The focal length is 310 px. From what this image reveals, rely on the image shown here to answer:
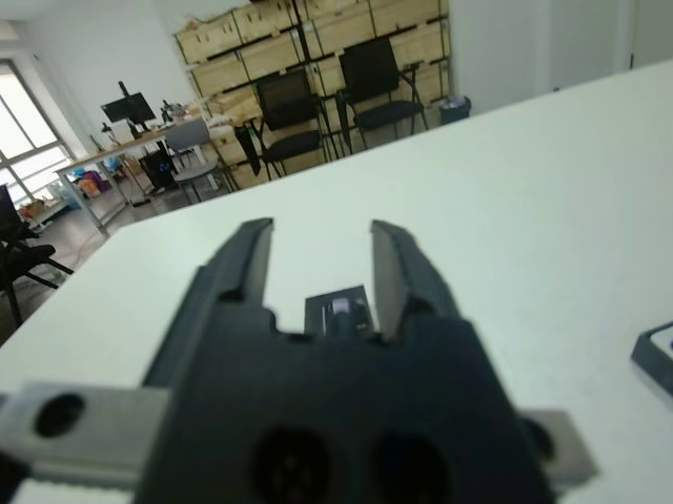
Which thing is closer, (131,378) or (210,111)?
(131,378)

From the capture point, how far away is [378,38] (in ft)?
7.844

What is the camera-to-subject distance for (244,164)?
2.721m

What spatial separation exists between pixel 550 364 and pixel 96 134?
4816 mm

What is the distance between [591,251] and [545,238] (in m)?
0.037

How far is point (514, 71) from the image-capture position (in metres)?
2.327

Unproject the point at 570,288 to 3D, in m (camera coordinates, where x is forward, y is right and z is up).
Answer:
(0.234, 0.192, -0.026)

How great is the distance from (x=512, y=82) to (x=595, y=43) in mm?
563

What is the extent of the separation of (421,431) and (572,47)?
10.386 ft

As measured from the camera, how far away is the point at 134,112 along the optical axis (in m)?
3.402

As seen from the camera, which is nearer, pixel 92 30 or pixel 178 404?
pixel 178 404

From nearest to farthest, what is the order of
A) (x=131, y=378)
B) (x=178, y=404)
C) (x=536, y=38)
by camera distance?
(x=178, y=404), (x=131, y=378), (x=536, y=38)

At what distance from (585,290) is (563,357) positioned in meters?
0.069

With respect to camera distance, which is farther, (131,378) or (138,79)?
(138,79)

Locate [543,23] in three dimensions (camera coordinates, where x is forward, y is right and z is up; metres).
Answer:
(2.133, 1.590, 1.627)

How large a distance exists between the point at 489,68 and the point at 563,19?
0.528 meters

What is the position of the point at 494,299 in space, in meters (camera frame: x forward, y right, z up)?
(0.247, 0.141, -0.037)

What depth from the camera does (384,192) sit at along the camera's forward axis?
0.473 meters

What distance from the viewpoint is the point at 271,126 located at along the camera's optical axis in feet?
8.226

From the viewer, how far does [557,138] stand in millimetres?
450

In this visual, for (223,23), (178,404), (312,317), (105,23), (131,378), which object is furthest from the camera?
(105,23)

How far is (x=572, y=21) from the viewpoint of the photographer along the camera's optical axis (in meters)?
2.083

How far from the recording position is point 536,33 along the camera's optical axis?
2170 millimetres
